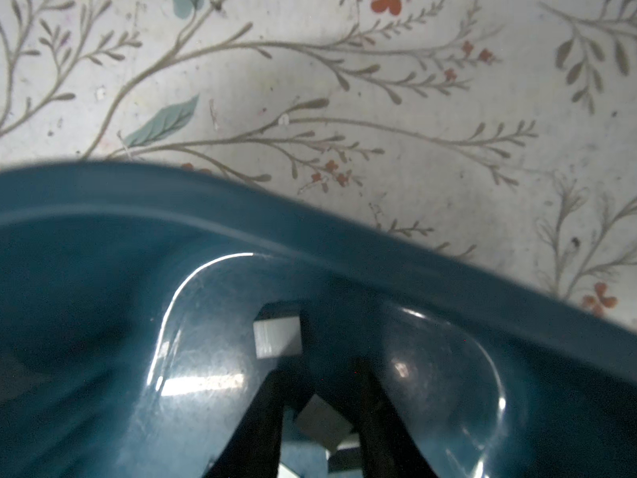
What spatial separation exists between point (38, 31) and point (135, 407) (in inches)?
4.93

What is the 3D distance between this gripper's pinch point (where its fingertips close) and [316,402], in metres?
0.006

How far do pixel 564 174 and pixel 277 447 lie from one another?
0.426 feet

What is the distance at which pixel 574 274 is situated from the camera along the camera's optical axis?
9.8cm

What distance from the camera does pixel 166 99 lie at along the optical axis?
0.09 meters

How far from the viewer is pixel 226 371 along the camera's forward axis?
0.330 ft

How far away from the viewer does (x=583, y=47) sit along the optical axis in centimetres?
8.9

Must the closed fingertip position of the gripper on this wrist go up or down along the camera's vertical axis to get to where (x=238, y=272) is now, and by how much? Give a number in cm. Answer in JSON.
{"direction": "up", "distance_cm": 3.7}

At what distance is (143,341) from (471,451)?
12.5 cm

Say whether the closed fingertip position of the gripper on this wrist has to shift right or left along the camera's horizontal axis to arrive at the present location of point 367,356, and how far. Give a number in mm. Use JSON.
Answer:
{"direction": "right", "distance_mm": 18}

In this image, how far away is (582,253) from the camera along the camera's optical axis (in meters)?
0.10

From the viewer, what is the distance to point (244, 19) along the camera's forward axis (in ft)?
0.29

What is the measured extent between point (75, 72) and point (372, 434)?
141 mm

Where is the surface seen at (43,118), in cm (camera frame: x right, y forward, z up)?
(-9.4, 9.2, 3.9)

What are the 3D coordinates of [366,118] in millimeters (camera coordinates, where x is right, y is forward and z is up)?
(17, 92, 39)

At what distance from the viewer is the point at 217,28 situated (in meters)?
0.09

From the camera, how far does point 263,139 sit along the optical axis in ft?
0.30

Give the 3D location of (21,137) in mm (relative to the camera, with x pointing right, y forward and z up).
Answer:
(-102, 92, 33)

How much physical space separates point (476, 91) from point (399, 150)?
3.2cm

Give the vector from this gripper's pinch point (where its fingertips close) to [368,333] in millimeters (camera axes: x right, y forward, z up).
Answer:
(18, 1, 17)

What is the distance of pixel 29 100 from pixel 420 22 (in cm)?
13.5

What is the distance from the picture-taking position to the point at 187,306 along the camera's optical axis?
0.315 feet
